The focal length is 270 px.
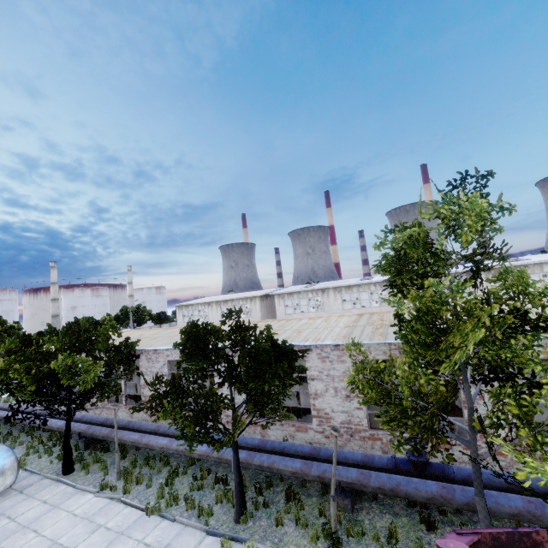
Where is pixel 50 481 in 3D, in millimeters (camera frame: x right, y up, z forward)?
(-10576, -9846, 12992)

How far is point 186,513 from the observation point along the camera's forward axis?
1002 centimetres

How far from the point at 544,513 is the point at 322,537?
5.97m

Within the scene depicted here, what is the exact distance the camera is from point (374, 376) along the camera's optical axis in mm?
7738

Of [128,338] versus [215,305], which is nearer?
[128,338]

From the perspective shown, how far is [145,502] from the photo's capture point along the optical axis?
10.9m

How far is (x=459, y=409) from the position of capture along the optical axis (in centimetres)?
1531

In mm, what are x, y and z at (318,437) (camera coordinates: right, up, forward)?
(2110, -7804, 13109)

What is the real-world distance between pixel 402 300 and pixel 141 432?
15.4m

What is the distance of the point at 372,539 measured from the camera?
808cm

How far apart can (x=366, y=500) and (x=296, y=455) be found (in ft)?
9.22

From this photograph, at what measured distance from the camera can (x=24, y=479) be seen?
13.3m

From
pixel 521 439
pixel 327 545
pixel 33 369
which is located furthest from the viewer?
pixel 33 369

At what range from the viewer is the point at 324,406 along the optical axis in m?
13.0

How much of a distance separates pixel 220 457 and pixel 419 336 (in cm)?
980

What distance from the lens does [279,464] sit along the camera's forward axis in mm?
10375

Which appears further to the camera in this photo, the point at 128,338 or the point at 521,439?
the point at 128,338

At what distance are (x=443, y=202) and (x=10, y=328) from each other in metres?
67.9

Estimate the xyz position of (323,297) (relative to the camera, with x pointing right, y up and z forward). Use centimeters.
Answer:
(646, -309, 3594)

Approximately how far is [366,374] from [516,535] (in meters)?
3.43

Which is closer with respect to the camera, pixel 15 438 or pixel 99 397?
pixel 99 397

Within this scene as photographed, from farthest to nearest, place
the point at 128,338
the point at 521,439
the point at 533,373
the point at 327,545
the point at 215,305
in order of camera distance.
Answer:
the point at 215,305
the point at 128,338
the point at 327,545
the point at 533,373
the point at 521,439

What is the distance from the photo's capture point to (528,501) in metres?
7.35
